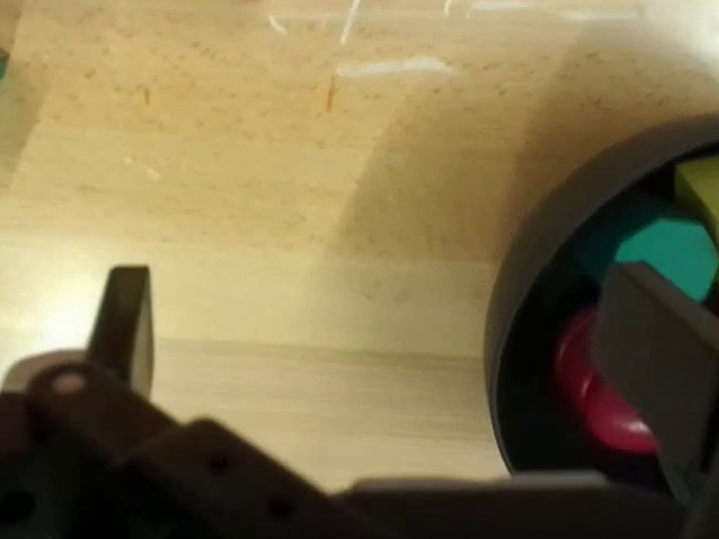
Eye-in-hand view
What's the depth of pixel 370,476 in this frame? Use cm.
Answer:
38.5 cm
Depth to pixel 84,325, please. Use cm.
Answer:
32.1 cm
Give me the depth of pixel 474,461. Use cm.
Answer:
37.8 cm
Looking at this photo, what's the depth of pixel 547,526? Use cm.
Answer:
9.2 cm
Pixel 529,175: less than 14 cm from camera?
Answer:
no
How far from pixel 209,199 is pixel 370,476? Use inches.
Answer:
6.3 in
